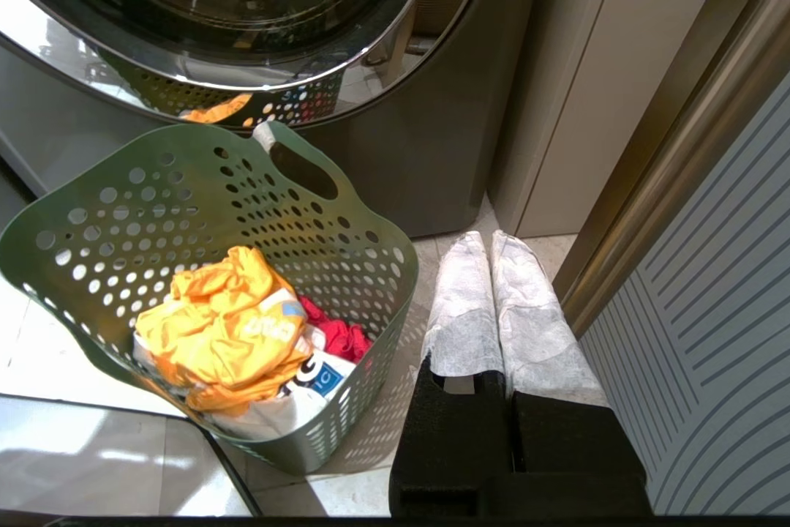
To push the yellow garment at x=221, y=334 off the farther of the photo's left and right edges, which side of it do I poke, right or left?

left

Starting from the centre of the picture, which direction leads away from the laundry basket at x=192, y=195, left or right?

right

